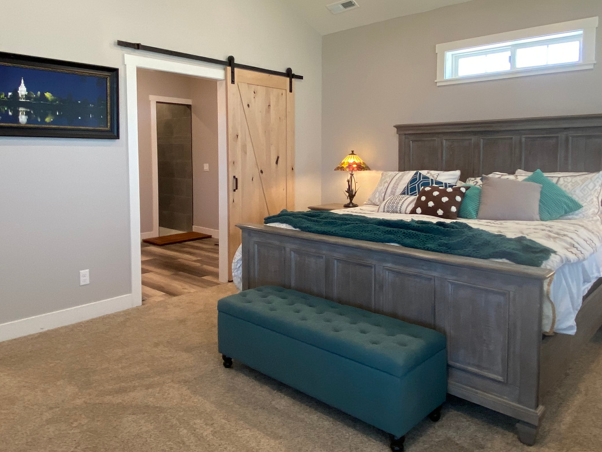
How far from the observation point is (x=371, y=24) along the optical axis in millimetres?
5023

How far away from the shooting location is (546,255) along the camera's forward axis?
2.23 meters

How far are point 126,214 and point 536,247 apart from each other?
312 cm

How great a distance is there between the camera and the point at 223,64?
452 cm

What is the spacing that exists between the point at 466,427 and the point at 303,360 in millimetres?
834

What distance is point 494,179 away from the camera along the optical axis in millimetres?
3529

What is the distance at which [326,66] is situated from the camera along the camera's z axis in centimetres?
553

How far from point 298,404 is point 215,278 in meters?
2.67

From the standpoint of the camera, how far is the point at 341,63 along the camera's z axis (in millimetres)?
5365

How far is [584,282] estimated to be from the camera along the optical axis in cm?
266

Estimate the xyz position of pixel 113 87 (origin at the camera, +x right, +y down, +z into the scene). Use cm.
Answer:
(-149, -112, 377)

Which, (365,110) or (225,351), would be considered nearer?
(225,351)

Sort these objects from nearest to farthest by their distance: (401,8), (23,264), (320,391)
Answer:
1. (320,391)
2. (23,264)
3. (401,8)

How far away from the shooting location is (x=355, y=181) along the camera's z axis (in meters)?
5.41

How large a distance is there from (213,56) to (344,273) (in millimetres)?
2710

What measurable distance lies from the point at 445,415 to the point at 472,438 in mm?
211

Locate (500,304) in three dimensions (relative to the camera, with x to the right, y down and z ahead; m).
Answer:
(0.91, 0.34, 2.20)

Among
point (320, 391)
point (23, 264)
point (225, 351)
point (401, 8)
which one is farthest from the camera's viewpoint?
point (401, 8)

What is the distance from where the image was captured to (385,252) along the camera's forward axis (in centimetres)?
259

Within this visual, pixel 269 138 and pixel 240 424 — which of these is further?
pixel 269 138

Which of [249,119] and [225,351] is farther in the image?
[249,119]

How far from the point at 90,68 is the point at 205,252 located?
3.05 metres

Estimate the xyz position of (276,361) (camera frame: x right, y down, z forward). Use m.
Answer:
(-0.12, 0.69, 2.57)
